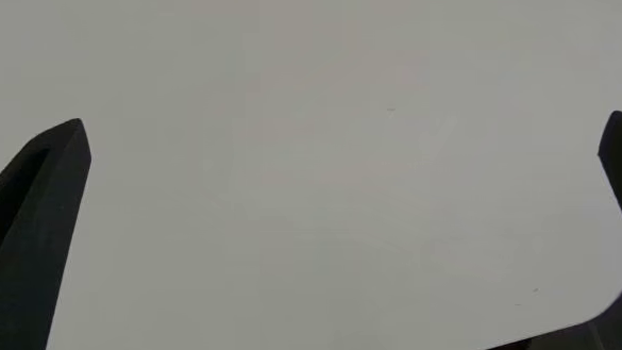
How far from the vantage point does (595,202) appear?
17.81 inches

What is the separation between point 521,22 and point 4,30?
393mm

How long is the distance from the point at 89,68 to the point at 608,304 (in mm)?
403

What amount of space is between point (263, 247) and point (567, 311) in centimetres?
20.4

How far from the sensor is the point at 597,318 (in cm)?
47.5

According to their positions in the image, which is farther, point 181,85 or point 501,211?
point 181,85

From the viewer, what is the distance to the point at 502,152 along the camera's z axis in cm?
46.7

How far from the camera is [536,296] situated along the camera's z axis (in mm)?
446

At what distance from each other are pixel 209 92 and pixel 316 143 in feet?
0.291

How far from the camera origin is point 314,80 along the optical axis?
49.5 centimetres

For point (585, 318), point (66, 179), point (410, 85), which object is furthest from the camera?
point (410, 85)

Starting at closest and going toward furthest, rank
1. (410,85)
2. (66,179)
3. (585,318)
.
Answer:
1. (66,179)
2. (585,318)
3. (410,85)

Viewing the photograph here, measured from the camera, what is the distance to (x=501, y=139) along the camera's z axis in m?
0.469

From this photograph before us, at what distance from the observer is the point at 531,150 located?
1.525 feet

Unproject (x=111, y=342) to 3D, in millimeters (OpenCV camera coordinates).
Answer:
(-139, 116, 476)

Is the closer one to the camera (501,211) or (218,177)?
(501,211)

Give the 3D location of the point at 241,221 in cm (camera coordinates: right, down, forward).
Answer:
(-4.8, 3.3, 48.1)

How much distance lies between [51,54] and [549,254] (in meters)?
0.392

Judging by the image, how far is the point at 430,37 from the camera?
0.490 metres

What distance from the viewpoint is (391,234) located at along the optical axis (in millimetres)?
466

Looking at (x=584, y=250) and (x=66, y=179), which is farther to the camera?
(x=584, y=250)

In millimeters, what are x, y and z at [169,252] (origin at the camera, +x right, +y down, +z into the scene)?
(-100, 55, 483)

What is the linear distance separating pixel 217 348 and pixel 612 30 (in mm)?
348
